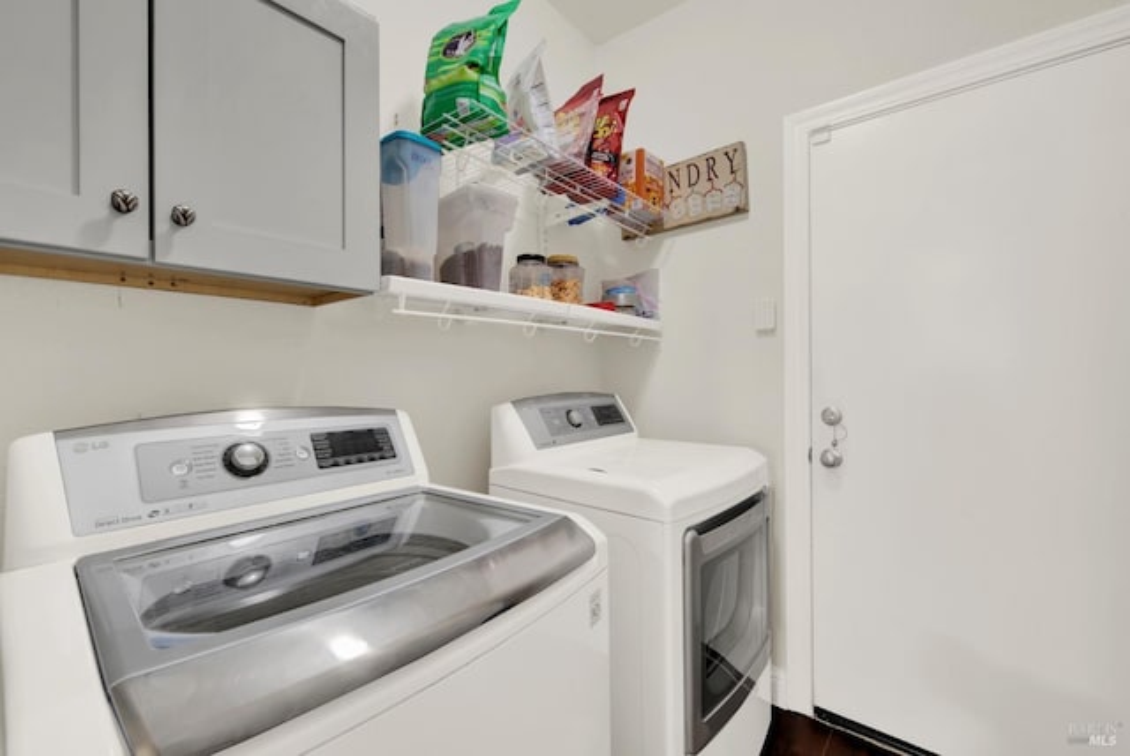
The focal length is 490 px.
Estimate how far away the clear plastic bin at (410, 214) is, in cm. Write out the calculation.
Edge pixels: (410, 131), (410, 277)
Real span ≈ 36.2 cm
Apparent span = 277 - 131 = 146 px
Depth = focal length · real span / apparent span = 490 · 36.2 / 146 = 121.5 cm
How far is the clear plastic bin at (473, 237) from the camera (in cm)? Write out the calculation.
Edge pixels: (478, 182), (478, 288)
Real span ≈ 30.2 cm
Apparent span = 288 - 182 = 106 px
Depth = focal length · real span / apparent span = 490 · 30.2 / 106 = 139.6 cm
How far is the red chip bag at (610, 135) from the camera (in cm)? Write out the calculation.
Edge pixels: (631, 88), (613, 181)
Real span ≈ 35.5 cm
Apparent span = √((631 - 613)² + (181 - 88)²) = 95 px
Depth = focal length · real span / apparent span = 490 · 35.5 / 95 = 183.1 cm
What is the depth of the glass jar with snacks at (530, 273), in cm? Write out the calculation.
Edge pixels: (530, 253), (530, 296)
Real span ≈ 14.5 cm
Apparent span = 296 - 253 = 43 px
Depth = focal length · real span / apparent span = 490 · 14.5 / 43 = 165.2 cm
